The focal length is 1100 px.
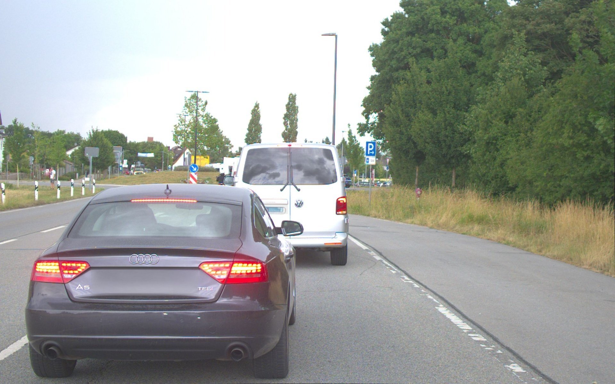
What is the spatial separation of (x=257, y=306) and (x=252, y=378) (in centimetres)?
106

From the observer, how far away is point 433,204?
39859 millimetres

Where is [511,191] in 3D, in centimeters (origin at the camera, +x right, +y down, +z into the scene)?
(772, 12, 4119)

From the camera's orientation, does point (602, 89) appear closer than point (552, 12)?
Yes

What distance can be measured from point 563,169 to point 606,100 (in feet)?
10.1

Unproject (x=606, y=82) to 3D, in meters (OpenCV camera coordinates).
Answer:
(8.68, -3.04, 31.69)

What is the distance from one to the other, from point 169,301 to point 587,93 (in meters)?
27.0

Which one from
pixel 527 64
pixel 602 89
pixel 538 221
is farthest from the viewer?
pixel 527 64

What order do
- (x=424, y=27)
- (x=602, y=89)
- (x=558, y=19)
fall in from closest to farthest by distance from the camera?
1. (x=602, y=89)
2. (x=558, y=19)
3. (x=424, y=27)

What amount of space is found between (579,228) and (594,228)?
33.7 inches

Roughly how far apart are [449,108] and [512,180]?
1055cm

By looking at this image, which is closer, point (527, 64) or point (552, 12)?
point (527, 64)

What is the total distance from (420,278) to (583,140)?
16748mm

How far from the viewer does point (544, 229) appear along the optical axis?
27.4 m

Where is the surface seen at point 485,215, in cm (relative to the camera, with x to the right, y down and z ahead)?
(543, 81, 3313)

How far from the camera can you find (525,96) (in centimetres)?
4225

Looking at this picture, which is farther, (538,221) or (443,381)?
(538,221)

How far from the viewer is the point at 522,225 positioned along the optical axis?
2875cm

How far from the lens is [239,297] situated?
7.03 m

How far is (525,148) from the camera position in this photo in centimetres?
3980

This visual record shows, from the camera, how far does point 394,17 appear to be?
260 feet

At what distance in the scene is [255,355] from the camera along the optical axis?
7.05 metres

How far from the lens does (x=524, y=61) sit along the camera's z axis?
44.5 meters
